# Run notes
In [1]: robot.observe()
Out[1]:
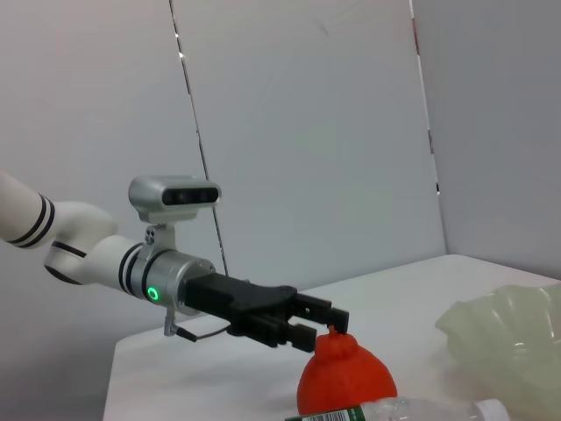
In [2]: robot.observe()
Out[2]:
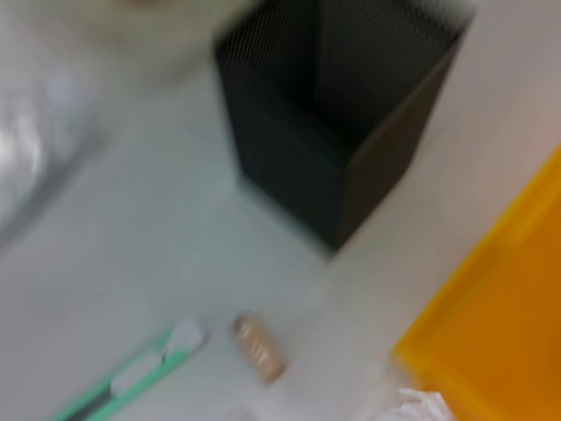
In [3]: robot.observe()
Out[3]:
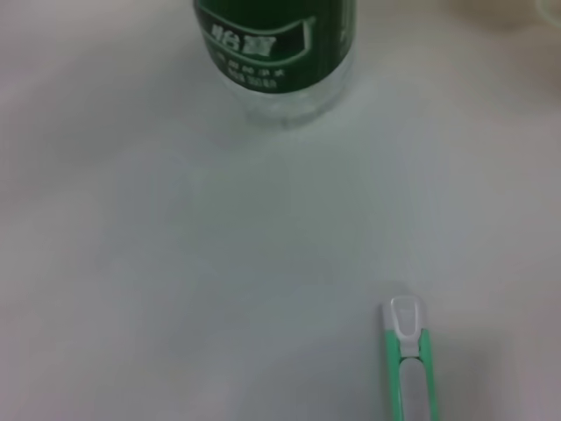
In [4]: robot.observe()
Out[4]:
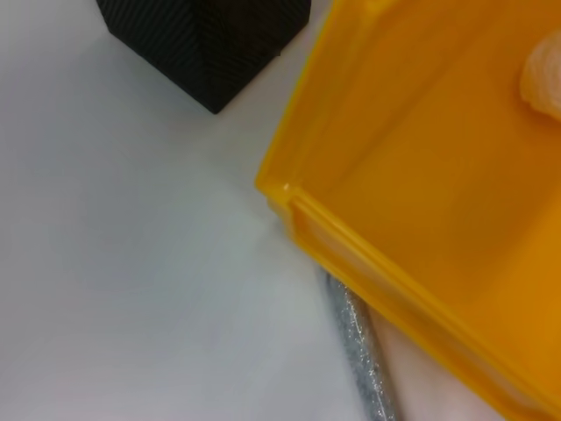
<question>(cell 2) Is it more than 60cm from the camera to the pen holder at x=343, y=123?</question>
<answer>No.</answer>
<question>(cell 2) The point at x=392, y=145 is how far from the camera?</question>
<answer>Roughly 23.1cm.</answer>
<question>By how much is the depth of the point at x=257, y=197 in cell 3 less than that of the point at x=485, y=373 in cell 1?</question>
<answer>25.6cm.</answer>
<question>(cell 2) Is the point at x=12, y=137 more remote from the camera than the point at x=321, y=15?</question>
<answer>Yes.</answer>
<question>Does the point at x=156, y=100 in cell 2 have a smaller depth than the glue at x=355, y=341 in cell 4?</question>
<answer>No.</answer>
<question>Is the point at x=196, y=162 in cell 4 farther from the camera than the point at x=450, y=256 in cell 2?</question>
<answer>No.</answer>
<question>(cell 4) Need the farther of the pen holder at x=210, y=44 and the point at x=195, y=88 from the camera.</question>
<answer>The point at x=195, y=88.</answer>
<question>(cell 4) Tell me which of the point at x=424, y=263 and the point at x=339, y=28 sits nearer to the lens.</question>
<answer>The point at x=339, y=28.</answer>
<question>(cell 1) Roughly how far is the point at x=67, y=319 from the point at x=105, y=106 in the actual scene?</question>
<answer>Roughly 32.7cm.</answer>
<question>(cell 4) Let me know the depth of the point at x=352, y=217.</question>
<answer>Roughly 23.8cm.</answer>
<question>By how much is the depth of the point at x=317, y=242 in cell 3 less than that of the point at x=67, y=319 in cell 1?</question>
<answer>59.9cm.</answer>
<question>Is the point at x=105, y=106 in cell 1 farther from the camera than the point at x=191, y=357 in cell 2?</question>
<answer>Yes.</answer>
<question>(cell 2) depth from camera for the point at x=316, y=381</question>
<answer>Roughly 26.4cm.</answer>
